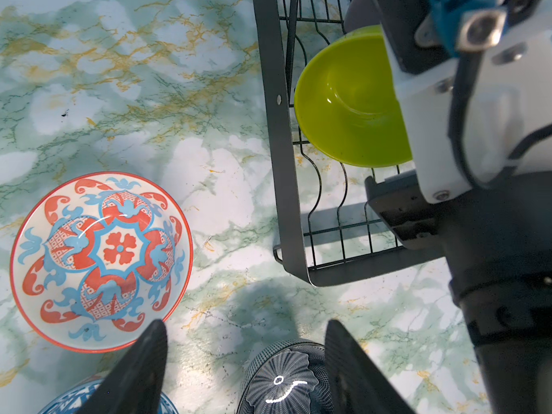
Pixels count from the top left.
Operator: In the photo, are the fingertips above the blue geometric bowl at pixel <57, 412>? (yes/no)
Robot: Yes
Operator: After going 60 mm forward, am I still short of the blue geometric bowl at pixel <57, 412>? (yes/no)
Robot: No
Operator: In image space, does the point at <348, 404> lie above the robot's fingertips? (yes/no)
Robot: No
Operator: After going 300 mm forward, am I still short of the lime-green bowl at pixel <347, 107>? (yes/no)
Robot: No
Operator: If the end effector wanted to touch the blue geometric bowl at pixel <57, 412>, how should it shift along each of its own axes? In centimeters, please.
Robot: 12.6 cm left, 12.9 cm down and 3.7 cm forward
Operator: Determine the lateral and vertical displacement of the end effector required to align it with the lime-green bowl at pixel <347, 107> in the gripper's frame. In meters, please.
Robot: 0.096 m right and 0.034 m up
